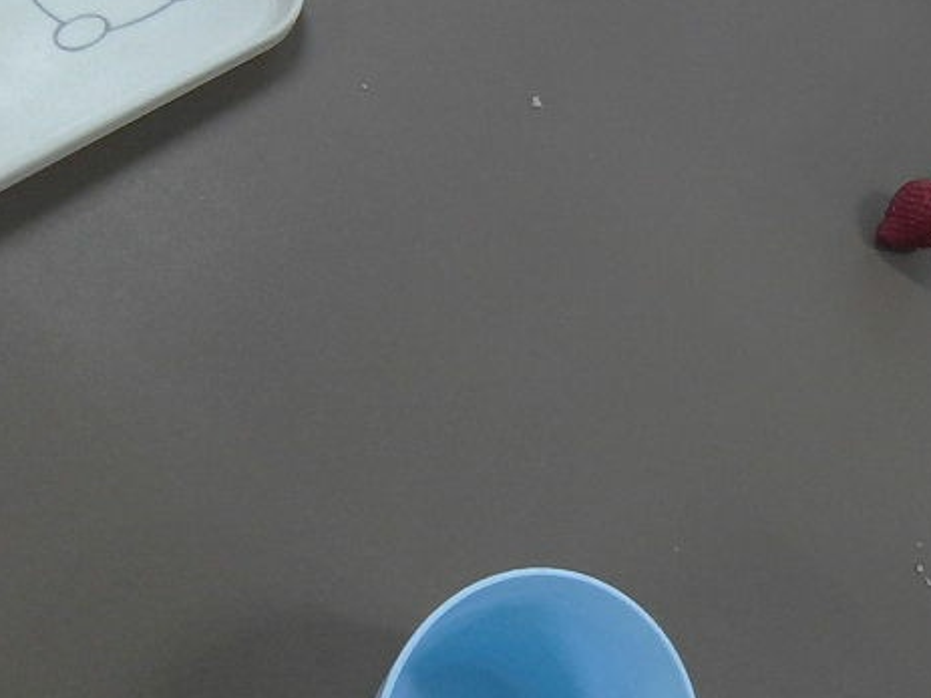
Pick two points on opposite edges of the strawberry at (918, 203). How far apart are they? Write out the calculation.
Actual size ≈ 2.9 cm
Edges: (918, 180), (918, 246)
Size in pixels = 246 − 180 = 66 px
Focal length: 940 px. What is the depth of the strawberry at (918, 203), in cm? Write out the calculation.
Depth = focal length × actual size / size in pixels = 940 × 2.9 / 66 = 41.3 cm
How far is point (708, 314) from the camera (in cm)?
37.0
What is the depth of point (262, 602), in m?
0.27
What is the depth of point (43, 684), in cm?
24.7
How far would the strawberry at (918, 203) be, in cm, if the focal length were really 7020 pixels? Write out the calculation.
Depth = focal length × actual size / size in pixels = 7020 × 2.9 / 66 = 308.5 cm
